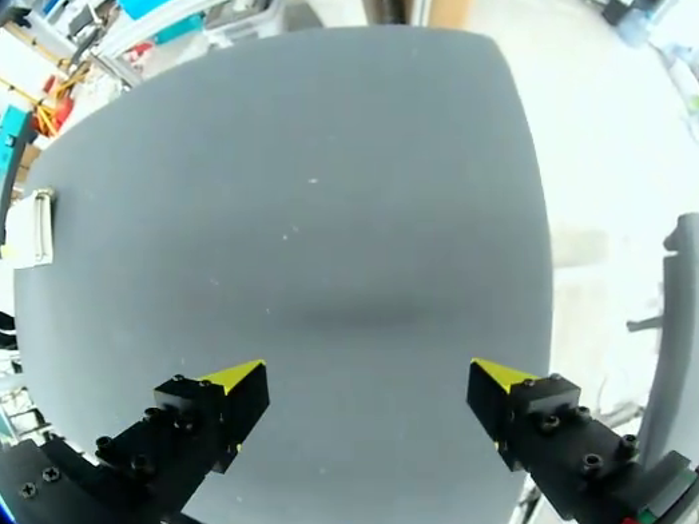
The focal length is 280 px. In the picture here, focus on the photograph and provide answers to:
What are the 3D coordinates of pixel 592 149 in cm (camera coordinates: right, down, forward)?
(109.8, -51.7, 85.5)

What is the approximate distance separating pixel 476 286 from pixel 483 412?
0.163 metres

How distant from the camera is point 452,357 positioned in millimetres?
234

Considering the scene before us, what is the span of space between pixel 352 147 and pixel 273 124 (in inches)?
3.69

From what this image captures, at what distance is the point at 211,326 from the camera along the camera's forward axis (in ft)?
0.857

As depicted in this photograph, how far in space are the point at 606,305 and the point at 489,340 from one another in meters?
1.134

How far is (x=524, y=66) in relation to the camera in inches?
35.85

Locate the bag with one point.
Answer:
(34, 227)

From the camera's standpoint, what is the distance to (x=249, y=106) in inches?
11.05

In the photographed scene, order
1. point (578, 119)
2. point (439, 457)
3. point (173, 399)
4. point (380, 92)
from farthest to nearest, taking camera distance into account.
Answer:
point (578, 119) → point (380, 92) → point (439, 457) → point (173, 399)

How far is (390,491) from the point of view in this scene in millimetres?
225

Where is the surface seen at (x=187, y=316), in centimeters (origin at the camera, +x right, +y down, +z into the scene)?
(-17.4, 5.8, 26.5)

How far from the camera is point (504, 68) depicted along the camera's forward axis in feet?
0.829

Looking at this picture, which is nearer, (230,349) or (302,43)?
(230,349)

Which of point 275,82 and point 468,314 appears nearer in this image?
point 468,314

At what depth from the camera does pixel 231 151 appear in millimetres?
277

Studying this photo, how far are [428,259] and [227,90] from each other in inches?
12.41

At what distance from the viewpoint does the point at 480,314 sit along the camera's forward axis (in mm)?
235
